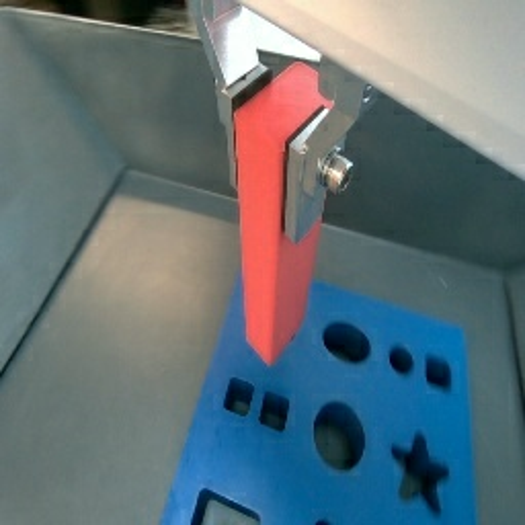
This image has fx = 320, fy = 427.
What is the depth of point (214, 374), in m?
0.295
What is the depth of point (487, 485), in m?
0.296
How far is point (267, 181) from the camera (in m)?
0.126
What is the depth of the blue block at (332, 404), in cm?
28.2
